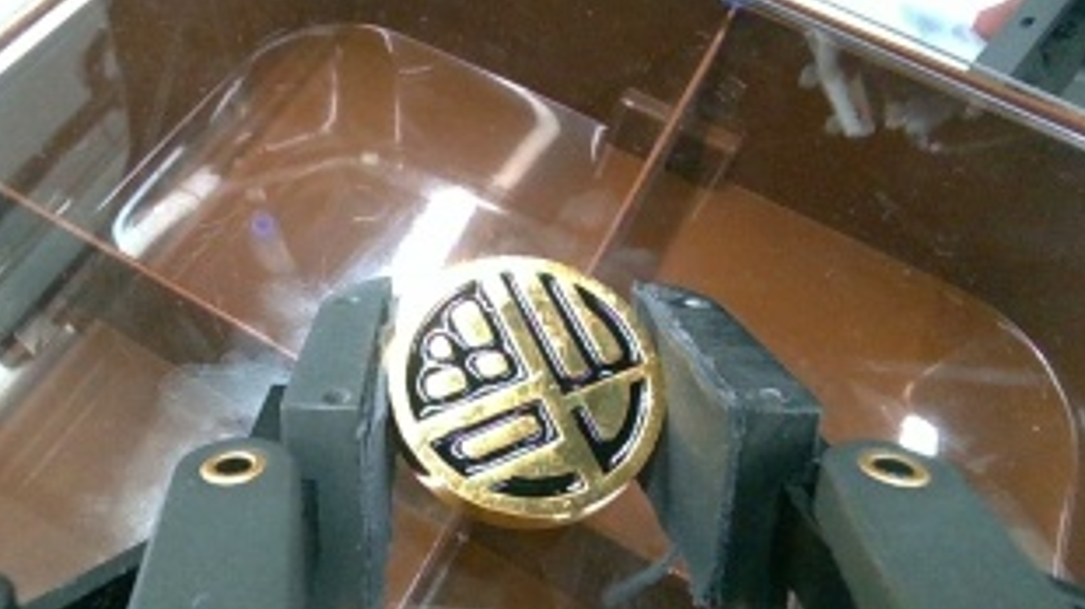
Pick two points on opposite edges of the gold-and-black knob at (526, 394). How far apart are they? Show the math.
True size ≈ 3.4 cm
Opposite edges: (504, 258), (549, 527)
Size in the image = √((549 − 504)² + (527 − 258)²) = 273 px
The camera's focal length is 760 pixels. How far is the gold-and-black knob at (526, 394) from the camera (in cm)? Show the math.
Distance from the camera = focal length × true size ÷ size in the image = 760 × 3.4 ÷ 273 = 9.5 cm
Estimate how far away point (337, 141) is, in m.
0.218
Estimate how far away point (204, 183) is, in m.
0.210
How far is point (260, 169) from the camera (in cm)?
21.3
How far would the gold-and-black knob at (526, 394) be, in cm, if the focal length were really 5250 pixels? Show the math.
Distance from the camera = focal length × true size ÷ size in the image = 5250 × 3.4 ÷ 273 = 65.4 cm
